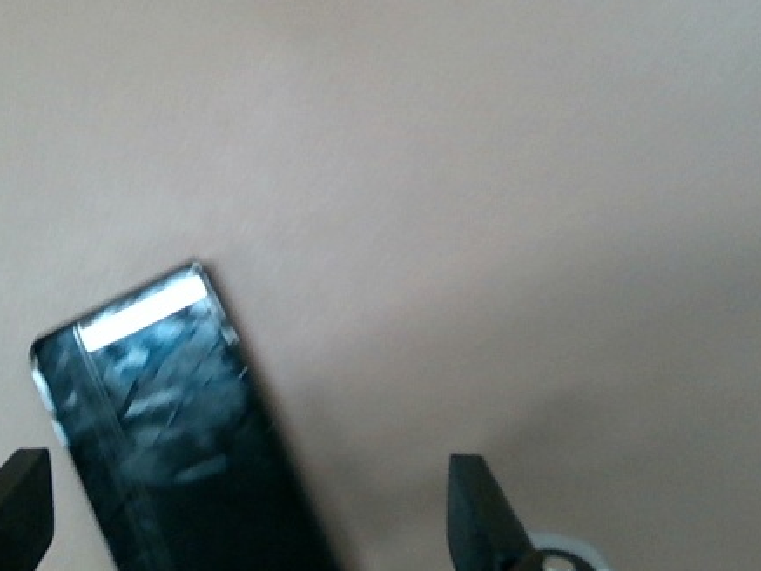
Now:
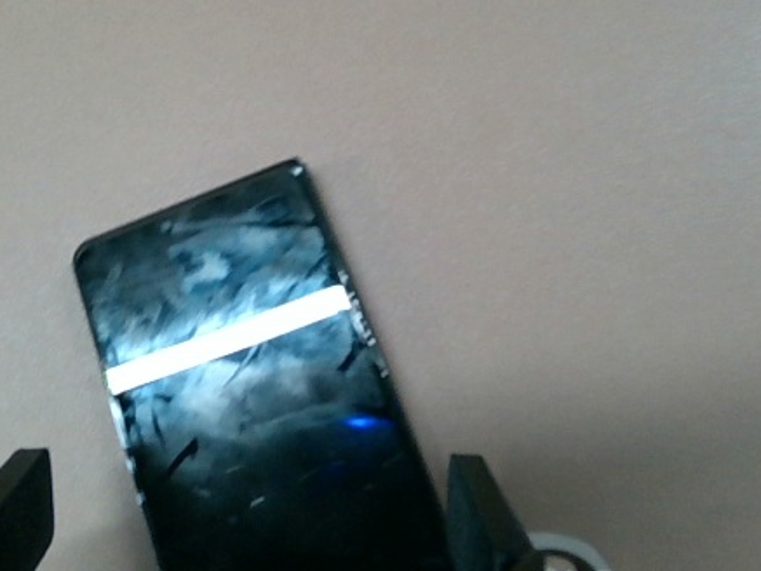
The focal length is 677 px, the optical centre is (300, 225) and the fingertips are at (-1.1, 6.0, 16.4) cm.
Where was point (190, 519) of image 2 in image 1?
[139, 545]
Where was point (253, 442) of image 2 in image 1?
[178, 487]
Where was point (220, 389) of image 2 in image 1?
[149, 448]
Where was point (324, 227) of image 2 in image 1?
[221, 310]
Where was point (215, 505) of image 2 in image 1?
[157, 535]
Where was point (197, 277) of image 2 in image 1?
[125, 363]
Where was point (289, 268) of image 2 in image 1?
[194, 351]
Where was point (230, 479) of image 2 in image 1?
[165, 516]
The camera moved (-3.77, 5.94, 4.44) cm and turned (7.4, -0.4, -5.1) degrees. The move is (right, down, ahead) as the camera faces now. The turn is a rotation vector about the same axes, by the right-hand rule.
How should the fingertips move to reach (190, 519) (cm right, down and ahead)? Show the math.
Match in image 1: (139, 545)
Lens distortion: small
Without the rotation = (139, 545) rotated by (-7.4, 0.4, 5.1) degrees = (99, 642)
Parallax in y = 642 − 519 = 123 px
Pixels from centre = 642 − 225 = 417 px
Depth = (focal length × move down − pixels from centre × move ahead) ÷ parallax = (677 × 5.94 − 417 × 4.44) ÷ 123 = (4021.38 − 1851.48) ÷ 123 = 2169.9 ÷ 123 = 17.6 cm
Right of the camera = (x − centre x) × depth ÷ focal length = (190 − 300) × 17.6 ÷ 677 = -2.9 cm
Down from the camera = (y − centre y) × depth ÷ focal length = (519 − 225) × 17.6 ÷ 677 = 7.6 cm
Offset = (right, down, depth) − fingertips = (-2.9, 7.6, 17.6) − (-1.1, 6.0, 16.4) = (-1.8, 1.6, 1.2) cm
Between the fingers? no
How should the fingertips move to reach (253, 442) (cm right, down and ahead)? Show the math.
Match in image 1: (178, 487)
Lens distortion: small
Without the rotation = (178, 487) rotated by (-7.4, 0.4, 5.1) degrees = (147, 580)
Parallax in y = 580 − 442 = 138 px
Pixels from centre = 580 − 225 = 355 px
Depth = (focal length × move down − pixels from centre × move ahead) ÷ parallax = (677 × 5.94 − 355 × 4.44) ÷ 138 = (4021.38 − 1576.2) ÷ 138 = 2445.18 ÷ 138 = 17.7 cm
Right of the camera = (x − centre x) × depth ÷ focal length = (253 − 300) × 17.7 ÷ 677 = -1.2 cm
Down from the camera = (y − centre y) × depth ÷ focal length = (442 − 225) × 17.7 ÷ 677 = 5.7 cm
Offset = (right, down, depth) − fingertips = (-1.2, 5.7, 17.7) − (-1.1, 6.0, 16.4) = (-0.1, -0.3, 1.3) cm
Between the fingers? maybe
